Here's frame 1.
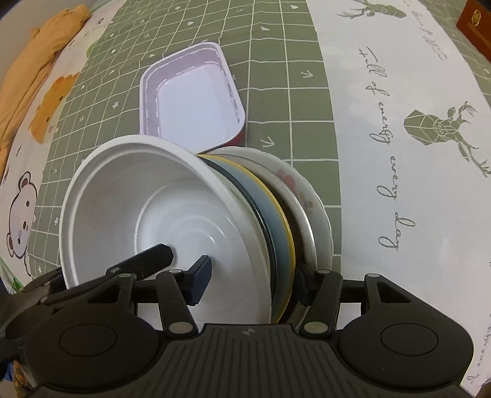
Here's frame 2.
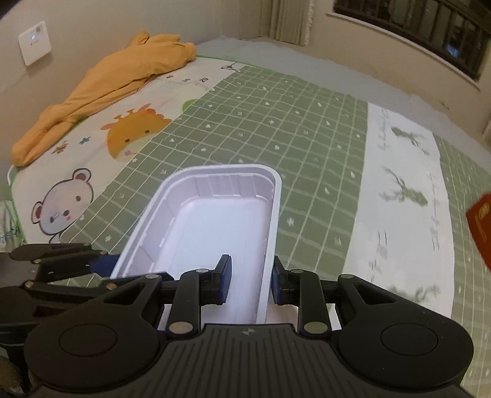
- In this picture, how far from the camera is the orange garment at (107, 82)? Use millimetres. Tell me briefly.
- Maybe 657 millimeters.
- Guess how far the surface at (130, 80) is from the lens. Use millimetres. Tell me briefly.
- The surface at (130, 80) sits about 713 millimeters away.
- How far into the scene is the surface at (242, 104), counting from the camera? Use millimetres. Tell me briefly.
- About 666 millimeters from the camera.
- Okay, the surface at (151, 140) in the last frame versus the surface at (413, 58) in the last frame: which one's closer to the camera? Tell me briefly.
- Should be the surface at (151, 140) in the last frame.
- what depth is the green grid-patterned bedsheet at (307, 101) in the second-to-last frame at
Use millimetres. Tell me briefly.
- The camera is 241 millimeters from the green grid-patterned bedsheet at (307, 101) in the second-to-last frame.
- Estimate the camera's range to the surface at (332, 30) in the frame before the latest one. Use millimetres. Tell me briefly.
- 260 millimeters or so.
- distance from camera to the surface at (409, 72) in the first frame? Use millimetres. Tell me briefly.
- It's roughly 222 millimeters from the lens.
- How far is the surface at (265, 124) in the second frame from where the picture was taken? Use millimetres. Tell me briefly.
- I'd estimate 606 millimeters.
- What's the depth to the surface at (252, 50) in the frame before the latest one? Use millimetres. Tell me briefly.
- It's roughly 271 millimeters from the lens.
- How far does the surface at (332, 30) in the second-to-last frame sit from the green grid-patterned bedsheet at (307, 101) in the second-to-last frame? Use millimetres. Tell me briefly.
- ~166 millimeters
